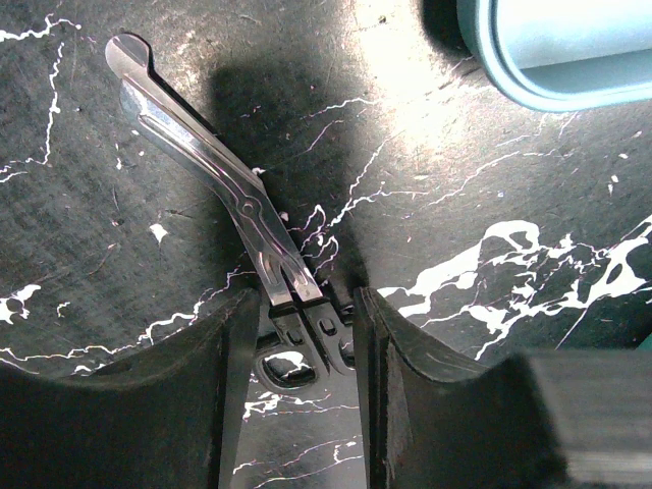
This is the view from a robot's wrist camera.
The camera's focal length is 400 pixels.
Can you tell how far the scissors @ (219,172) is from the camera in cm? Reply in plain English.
I'd say 12.2 cm.
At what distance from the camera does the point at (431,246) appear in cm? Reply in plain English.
It's about 14.4 cm away.
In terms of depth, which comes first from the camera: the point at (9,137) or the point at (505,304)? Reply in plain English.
Looks like the point at (9,137).
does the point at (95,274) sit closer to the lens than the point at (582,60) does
No
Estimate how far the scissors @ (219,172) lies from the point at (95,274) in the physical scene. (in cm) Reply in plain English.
I get 6.3 cm.
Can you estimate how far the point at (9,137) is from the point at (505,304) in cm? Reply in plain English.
Best guess: 17.9 cm.
